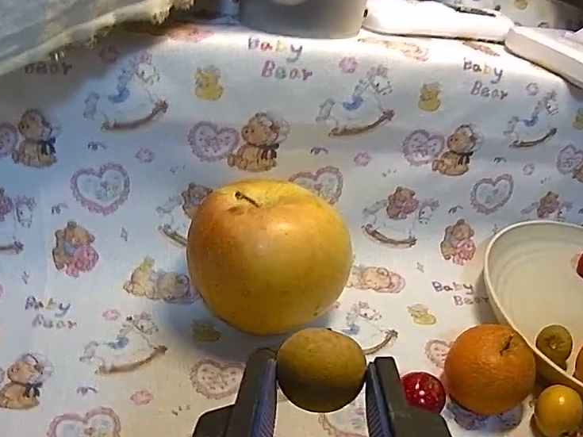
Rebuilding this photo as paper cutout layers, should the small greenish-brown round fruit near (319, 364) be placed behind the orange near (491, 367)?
No
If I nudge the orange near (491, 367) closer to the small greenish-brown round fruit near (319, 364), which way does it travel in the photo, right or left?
Left
